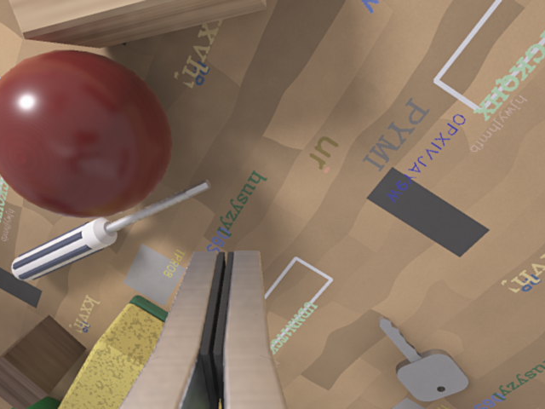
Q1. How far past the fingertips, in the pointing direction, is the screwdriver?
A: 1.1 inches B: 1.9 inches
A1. B

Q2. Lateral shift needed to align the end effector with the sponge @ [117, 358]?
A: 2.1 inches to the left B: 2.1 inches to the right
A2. A

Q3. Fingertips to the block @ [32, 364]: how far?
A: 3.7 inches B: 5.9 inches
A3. B

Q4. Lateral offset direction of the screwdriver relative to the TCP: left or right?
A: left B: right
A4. A

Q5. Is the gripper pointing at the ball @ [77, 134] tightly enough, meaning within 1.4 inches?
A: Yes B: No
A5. B

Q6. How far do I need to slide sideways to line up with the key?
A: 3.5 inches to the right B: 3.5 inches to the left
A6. A

